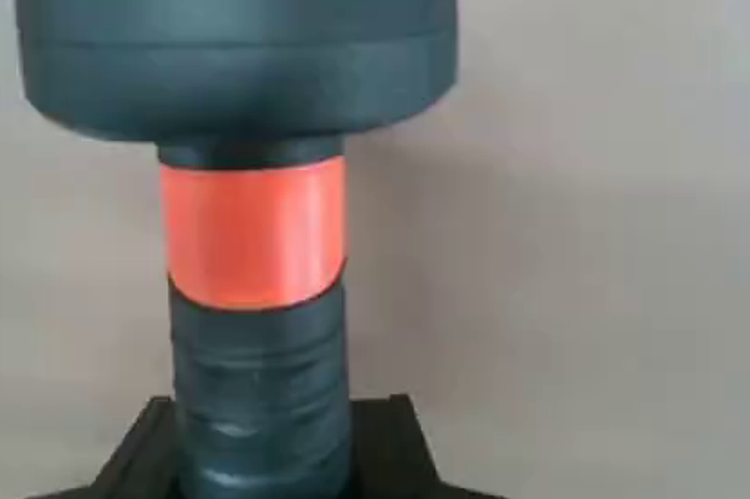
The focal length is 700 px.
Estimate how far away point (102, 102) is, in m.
0.08
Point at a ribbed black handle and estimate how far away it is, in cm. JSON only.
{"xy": [261, 375], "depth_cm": 9.8}
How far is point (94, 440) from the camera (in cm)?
28.5
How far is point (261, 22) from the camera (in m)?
0.07
